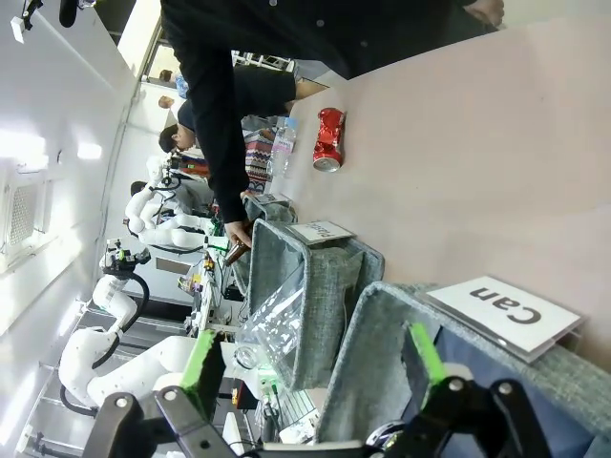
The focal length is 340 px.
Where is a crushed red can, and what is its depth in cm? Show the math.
Location: (327, 155)
Edge pixels: (327, 171), (330, 108)
Size in pixels = sqrt((330 - 327)^2 + (171 - 108)^2) = 63 px
True size ≈ 12.6 cm
Distance from the camera = focal length * true size / size in pixels = 340 * 12.6 / 63 = 68.0 cm
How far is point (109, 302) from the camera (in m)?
1.119
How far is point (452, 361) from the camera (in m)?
0.298
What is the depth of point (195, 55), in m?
0.684
